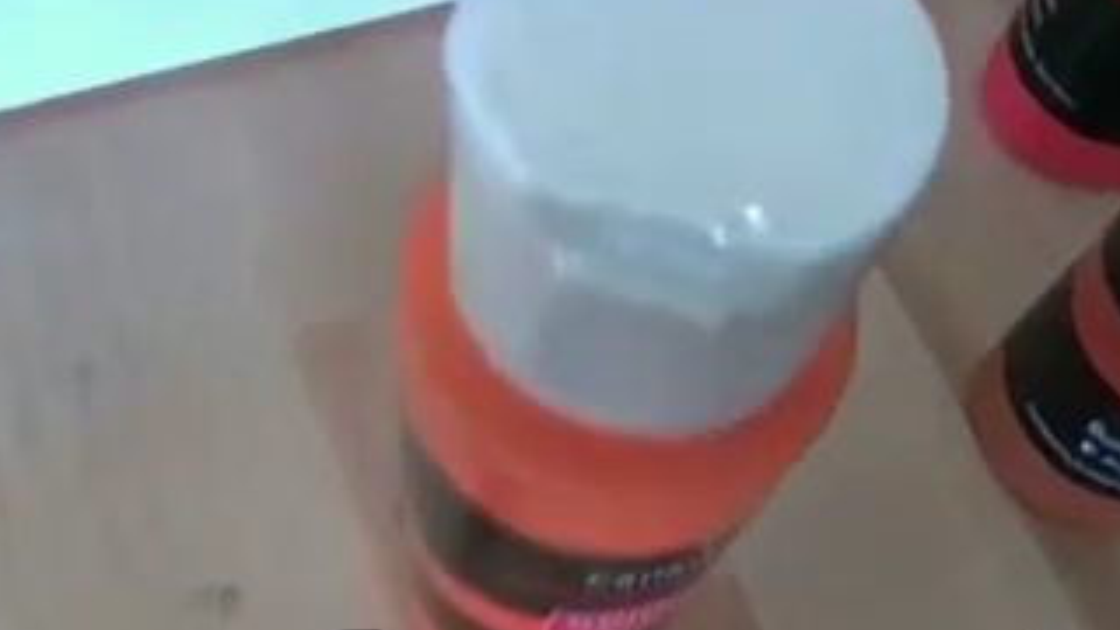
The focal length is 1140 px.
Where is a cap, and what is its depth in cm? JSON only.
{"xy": [691, 36], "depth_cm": 5.8}
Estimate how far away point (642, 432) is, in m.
0.071
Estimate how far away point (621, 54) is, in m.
0.057
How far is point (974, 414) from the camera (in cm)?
16.6
